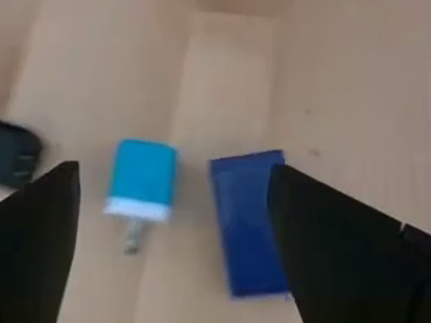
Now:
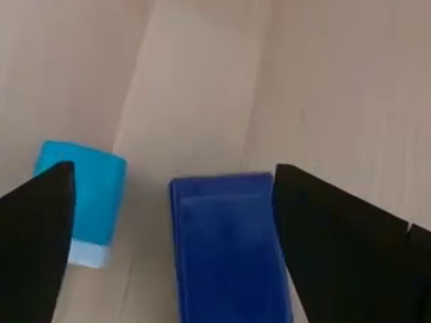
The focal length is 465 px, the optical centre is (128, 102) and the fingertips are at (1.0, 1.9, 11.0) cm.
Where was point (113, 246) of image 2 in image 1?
[175, 211]
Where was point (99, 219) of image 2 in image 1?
[161, 186]
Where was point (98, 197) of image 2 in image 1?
[157, 175]
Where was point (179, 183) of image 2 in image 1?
[215, 163]
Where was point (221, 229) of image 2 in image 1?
[248, 194]
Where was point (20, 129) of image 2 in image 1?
[102, 133]
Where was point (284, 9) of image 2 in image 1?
[287, 31]
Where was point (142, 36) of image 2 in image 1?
[183, 62]
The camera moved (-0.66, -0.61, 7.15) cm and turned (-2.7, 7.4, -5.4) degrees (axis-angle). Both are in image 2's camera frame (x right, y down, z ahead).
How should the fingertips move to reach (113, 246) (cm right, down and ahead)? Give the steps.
In image 1: (175, 211)
Lens distortion: small
With the camera's turn undone = (175, 211) rotated by (2.7, -7.4, 5.4) degrees = (105, 189)
Parallax in y = 189 - 246 = -57 px
Pixels from centre = 189 - 102 = 87 px
Depth = (focal length · move down - pixels from centre · move ahead) / parallax = (465 · (-0.61) - 87 · 7.15) / (-57) = (-283.65 - 622.05) / (-57) = -905.7 / (-57) = 15.9 cm
Right of the camera = (x - centre x) · depth / focal length = (113 - 128) · 15.9 / 465 = -0.5 cm
Down from the camera = (y - centre y) · depth / focal length = (246 - 102) · 15.9 / 465 = 4.9 cm
From the fingertips = (right, down, depth) - fingertips = (-0.5, 4.9, 15.9) - (1.0, 1.9, 11.0) = (-1.5, 3.0, 4.9) cm
If I closed now, would that point be between the fingertips? no
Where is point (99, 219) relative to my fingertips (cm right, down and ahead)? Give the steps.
In image 1: (161, 186)
Lens distortion: small
With the camera's turn undone = (161, 186) rotated by (2.7, -7.4, 5.4) degrees = (94, 163)
Parallax in y = 163 - 219 = -56 px
Pixels from centre = 163 - 102 = 61 px
Depth = (focal length · move down - pixels from centre · move ahead) / parallax = (465 · (-0.61) - 61 · 7.15) / (-56) = (-283.65 - 436.15) / (-56) = -719.8 / (-56) = 12.9 cm
Right of the camera = (x - centre x) · depth / focal length = (99 - 128) · 12.9 / 465 = -0.8 cm
Down from the camera = (y - centre y) · depth / focal length = (219 - 102) · 12.9 / 465 = 3.2 cm
From the fingertips = (right, down, depth) - fingertips = (-0.8, 3.2, 12.9) - (1.0, 1.9, 11.0) = (-1.8, 1.3, 1.9) cm
If I closed now, would that point be between the fingertips? no
